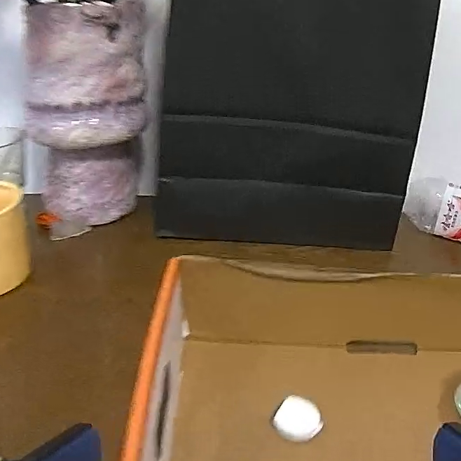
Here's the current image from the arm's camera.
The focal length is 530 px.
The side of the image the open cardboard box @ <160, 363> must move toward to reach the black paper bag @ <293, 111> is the right.
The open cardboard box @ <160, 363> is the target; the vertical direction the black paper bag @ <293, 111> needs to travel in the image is down.
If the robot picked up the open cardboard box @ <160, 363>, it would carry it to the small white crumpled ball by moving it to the right in the frame.
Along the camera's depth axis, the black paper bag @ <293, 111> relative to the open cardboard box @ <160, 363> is farther.
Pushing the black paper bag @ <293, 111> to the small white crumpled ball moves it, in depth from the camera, closer
